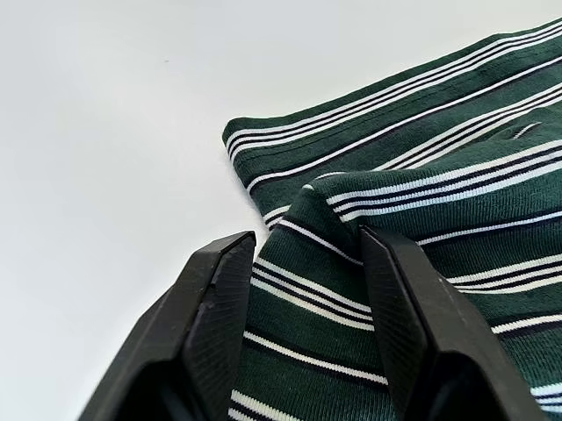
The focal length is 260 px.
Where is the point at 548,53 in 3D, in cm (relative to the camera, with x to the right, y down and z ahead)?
(15.9, -10.6, 15.8)

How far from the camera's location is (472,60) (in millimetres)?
153

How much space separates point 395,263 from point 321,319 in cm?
3.6

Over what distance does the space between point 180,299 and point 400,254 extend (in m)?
0.056

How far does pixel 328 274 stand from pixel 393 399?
4.2 centimetres

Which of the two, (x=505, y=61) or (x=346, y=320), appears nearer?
(x=346, y=320)

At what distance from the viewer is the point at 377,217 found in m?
0.092

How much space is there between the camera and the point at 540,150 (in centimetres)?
9.0

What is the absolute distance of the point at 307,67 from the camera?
0.167 metres

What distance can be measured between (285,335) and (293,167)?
0.073 meters

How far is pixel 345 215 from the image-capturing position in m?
0.092

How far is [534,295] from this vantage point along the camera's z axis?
0.086 m

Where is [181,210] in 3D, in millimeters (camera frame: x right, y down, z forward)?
(-51, -7, 125)

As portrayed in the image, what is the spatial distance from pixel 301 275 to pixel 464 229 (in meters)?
0.058

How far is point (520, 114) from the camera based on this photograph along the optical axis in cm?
13.1

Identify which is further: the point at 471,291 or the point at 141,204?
the point at 141,204

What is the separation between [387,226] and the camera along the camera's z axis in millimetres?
93

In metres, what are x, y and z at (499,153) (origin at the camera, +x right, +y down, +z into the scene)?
(0.071, -0.024, 0.090)

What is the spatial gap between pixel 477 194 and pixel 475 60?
0.116 metres

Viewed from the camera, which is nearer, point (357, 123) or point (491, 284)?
point (491, 284)

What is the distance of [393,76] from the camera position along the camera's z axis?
15.2 cm
